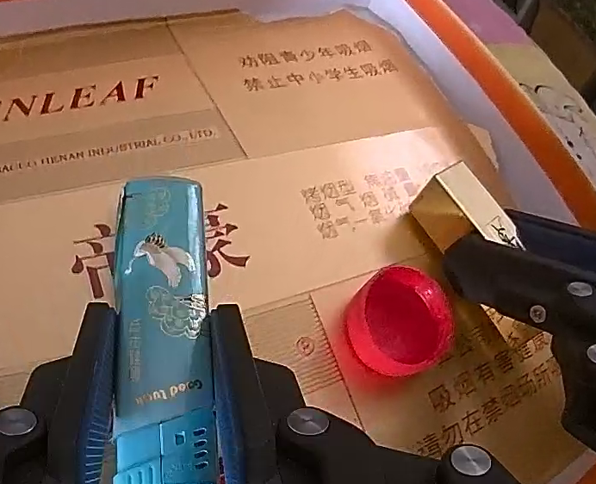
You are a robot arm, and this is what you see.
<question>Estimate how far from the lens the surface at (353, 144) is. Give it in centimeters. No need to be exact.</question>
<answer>19 cm</answer>
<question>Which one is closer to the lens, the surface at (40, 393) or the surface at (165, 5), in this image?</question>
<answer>The surface at (40, 393)</answer>
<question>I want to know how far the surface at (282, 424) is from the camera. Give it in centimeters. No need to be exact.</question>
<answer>8 cm</answer>
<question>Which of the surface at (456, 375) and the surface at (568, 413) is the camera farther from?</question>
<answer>The surface at (456, 375)</answer>
